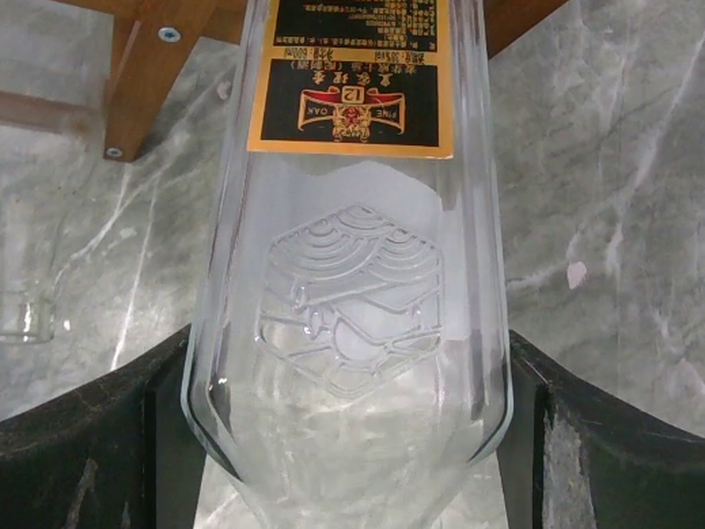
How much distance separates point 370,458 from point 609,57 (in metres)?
0.21

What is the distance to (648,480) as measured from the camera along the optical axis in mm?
61

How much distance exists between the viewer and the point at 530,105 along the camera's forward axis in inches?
10.00

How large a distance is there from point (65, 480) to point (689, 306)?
21.6 cm

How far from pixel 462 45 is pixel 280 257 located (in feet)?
0.23

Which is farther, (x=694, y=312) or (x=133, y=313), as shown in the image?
(x=133, y=313)

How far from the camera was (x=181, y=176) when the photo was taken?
0.982 feet

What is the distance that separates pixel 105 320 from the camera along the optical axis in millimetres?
292

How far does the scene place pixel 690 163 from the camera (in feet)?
0.75

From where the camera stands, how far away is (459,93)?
135 mm

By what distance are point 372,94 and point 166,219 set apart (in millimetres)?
189

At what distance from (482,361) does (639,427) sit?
0.04 meters

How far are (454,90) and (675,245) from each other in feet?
0.46

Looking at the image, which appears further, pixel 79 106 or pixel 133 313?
pixel 133 313

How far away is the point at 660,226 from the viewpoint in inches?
8.89

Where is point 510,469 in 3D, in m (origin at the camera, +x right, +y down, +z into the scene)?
(0.035, 0.045, 0.127)

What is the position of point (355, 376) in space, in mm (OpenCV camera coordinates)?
(1, 21, 112)

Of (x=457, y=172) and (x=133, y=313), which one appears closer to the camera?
(x=457, y=172)

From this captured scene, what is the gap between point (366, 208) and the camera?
123 millimetres

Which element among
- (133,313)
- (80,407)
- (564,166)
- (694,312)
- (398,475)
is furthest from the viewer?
(133,313)

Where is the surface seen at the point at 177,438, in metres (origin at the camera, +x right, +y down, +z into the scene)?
(-0.034, 0.034, 0.116)

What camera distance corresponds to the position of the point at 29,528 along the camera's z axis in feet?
0.23

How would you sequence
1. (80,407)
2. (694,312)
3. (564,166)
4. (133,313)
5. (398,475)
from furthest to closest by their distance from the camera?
(133,313)
(564,166)
(694,312)
(398,475)
(80,407)
